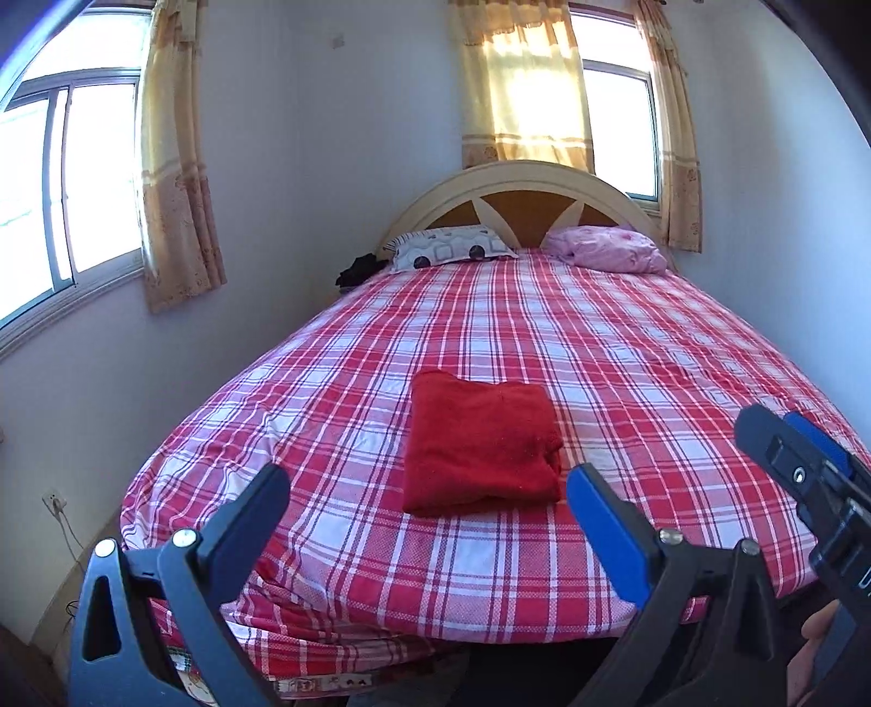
Measure the width of the red folded cloth from the image. In cm, please. Number only. 19.4
Tell me the distance between the camera and the checked bed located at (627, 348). In cm, please. Number only. 62.4
I'd like the distance from the camera to the red folded cloth. In cm, please. Number only. 38.1
